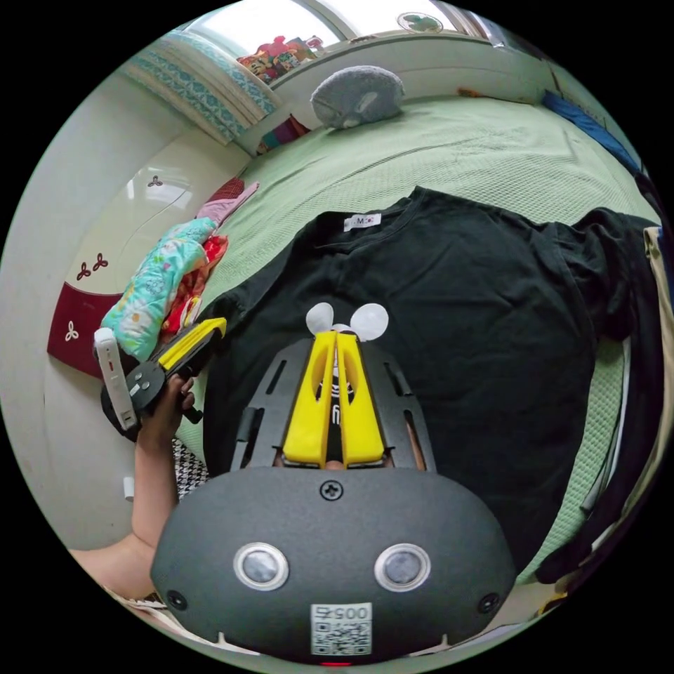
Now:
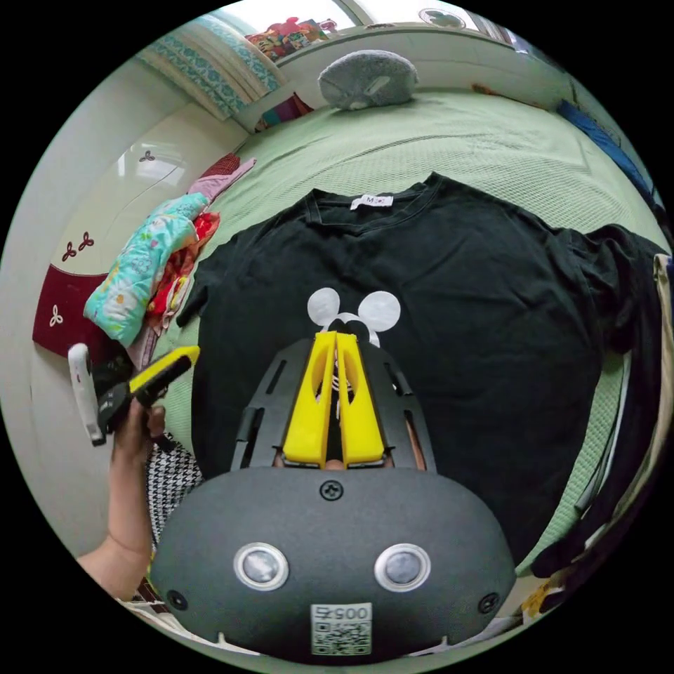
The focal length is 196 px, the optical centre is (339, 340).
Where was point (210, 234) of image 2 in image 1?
[219, 257]
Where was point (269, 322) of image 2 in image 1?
[273, 337]
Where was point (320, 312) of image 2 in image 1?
[317, 325]
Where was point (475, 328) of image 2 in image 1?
[460, 331]
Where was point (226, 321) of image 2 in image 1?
[235, 338]
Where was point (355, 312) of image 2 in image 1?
[348, 323]
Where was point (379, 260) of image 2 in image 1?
[368, 274]
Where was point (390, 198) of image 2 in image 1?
[377, 215]
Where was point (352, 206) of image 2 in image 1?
[344, 227]
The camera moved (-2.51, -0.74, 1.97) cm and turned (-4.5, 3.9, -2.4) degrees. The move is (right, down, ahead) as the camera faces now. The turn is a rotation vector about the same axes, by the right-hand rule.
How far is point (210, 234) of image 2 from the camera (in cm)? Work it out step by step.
Same point in image 1: (219, 257)
Lens distortion: too large to triangulate
Depth by eye ~ 55.3 cm
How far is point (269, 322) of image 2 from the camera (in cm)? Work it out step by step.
Same point in image 1: (273, 337)
Lens distortion: small
With the camera's turn undone = (273, 337) rotated by (4.5, -3.9, 2.4) degrees = (258, 318)
Parallax in x = 258 - 269 = -11 px
Pixels from centre = 258 - 339 = -81 px
Depth = (focal length * move right - pixels from centre * move ahead) / parallax = (196 * (-2.51) - (-81) * 1.97) / (-11) = (-491.96 - (-159.57)) / (-11) = -332.39 / (-11) = 30.2 cm
